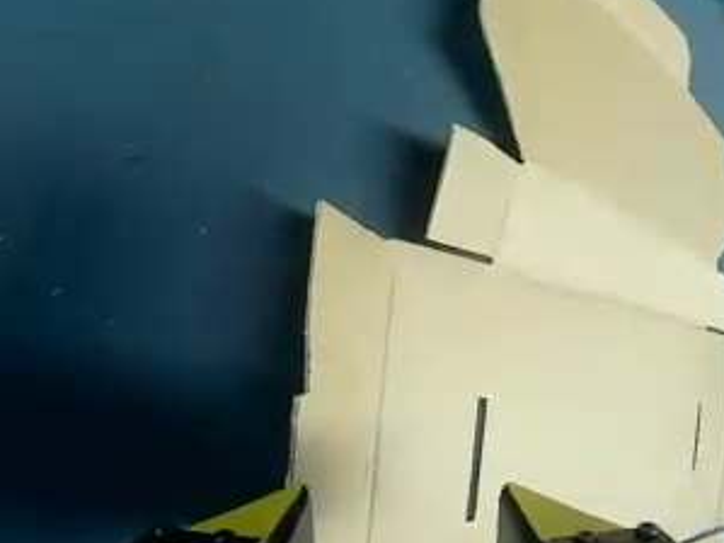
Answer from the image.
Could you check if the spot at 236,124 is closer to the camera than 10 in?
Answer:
yes
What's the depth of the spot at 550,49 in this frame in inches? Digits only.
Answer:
8.0
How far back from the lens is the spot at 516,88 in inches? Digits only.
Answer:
7.2
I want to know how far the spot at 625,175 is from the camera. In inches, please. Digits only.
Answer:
8.7
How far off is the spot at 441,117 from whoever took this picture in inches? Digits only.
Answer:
6.8
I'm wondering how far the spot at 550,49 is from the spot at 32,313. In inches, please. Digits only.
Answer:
8.6
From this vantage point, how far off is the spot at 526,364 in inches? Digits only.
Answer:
7.1
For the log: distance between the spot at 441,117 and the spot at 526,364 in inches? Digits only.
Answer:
3.7
